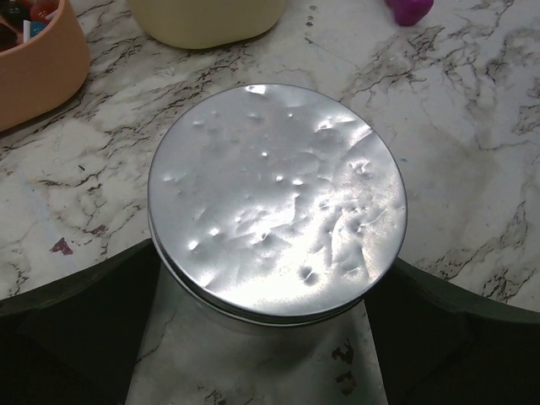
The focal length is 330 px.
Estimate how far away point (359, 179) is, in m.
0.106
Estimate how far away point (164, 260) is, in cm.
9.4
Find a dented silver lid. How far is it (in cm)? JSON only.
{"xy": [277, 201], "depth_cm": 9.9}
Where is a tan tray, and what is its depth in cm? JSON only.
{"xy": [207, 21], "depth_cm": 18.4}
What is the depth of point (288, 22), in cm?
23.0
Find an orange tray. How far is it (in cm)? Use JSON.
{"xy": [43, 59], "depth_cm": 14.8}
